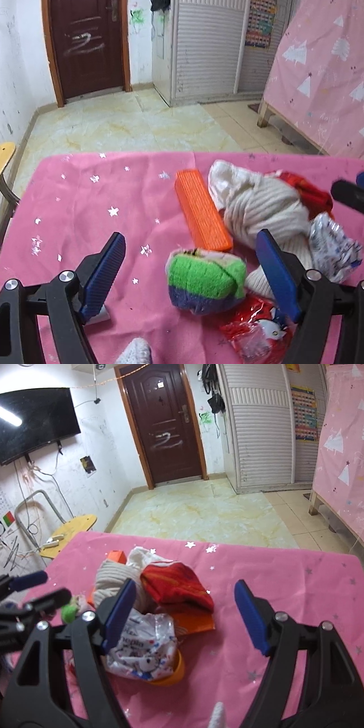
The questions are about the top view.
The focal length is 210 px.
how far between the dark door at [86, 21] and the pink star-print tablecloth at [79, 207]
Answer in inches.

91.1 inches

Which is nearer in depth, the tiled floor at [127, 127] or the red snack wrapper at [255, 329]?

the red snack wrapper

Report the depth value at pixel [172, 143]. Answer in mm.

1544 millimetres

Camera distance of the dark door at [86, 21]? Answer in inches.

59.3 inches

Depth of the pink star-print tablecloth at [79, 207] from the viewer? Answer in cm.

20.9 centimetres

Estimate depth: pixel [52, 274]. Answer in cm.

15.4 centimetres

